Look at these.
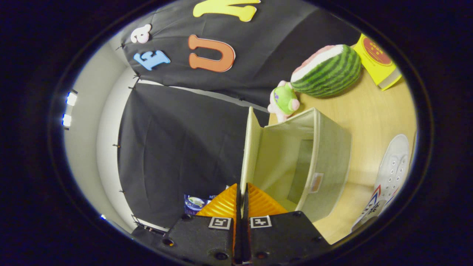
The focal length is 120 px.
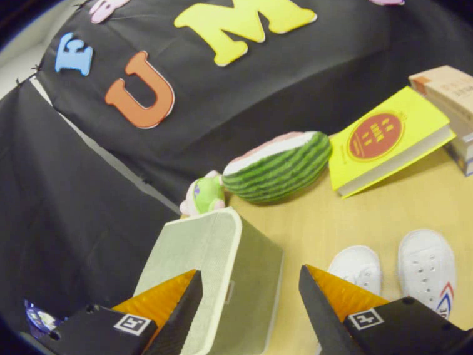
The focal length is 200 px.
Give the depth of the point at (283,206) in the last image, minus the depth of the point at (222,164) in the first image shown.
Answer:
-457 millimetres
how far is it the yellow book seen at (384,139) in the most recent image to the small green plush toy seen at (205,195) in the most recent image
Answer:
roughly 487 millimetres
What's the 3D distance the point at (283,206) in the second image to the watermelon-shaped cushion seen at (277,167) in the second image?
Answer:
roughly 131 millimetres
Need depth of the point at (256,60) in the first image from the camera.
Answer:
roughly 519 millimetres
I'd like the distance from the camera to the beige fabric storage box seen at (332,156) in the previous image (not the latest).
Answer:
roughly 172 millimetres
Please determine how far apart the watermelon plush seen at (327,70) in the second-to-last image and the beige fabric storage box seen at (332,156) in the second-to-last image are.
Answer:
roughly 247 millimetres
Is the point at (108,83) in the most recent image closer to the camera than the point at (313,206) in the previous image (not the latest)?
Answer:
no
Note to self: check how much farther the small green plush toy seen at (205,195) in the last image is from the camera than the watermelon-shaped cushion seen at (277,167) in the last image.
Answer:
roughly 156 millimetres
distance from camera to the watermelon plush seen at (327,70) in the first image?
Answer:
roughly 201 millimetres
